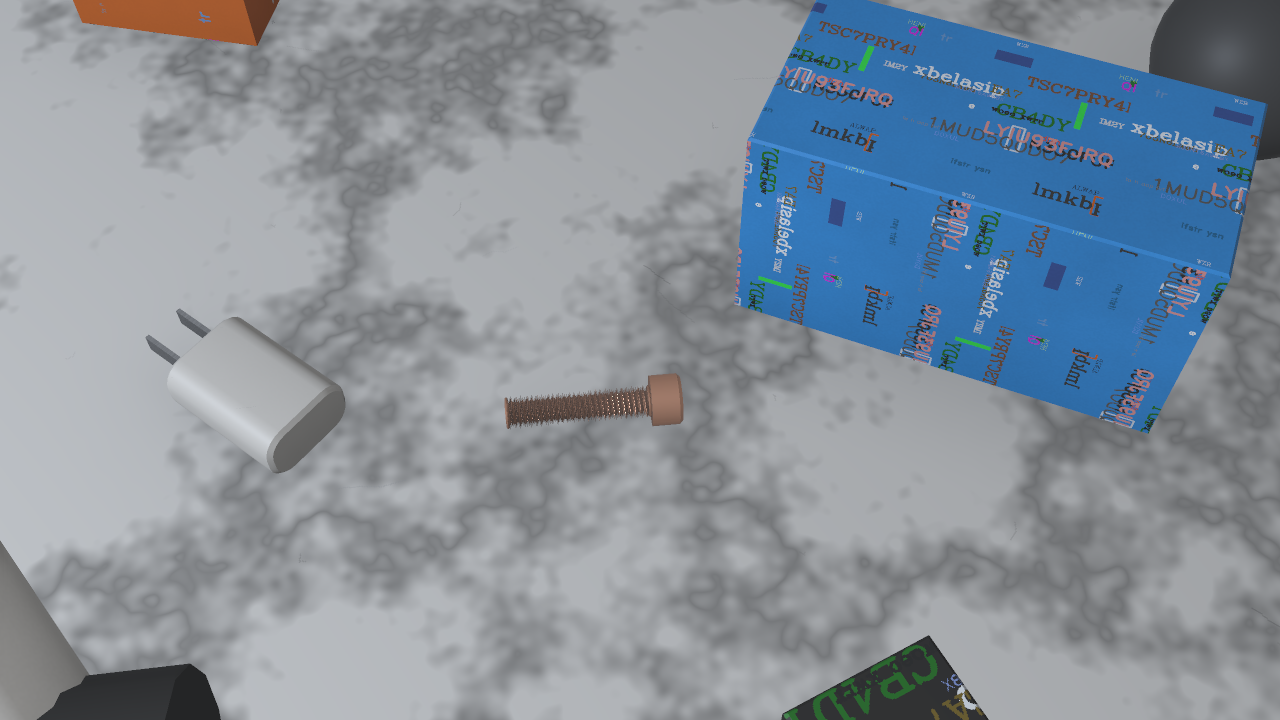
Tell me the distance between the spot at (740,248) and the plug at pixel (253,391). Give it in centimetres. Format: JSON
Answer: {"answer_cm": 15.2}
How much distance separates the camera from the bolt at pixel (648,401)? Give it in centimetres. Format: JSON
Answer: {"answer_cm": 43.6}
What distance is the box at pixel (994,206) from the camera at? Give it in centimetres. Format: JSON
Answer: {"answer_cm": 39.1}
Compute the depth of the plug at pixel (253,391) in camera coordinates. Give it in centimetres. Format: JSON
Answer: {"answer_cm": 42.8}
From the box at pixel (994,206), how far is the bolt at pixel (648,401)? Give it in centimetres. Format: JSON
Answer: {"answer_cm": 11.7}
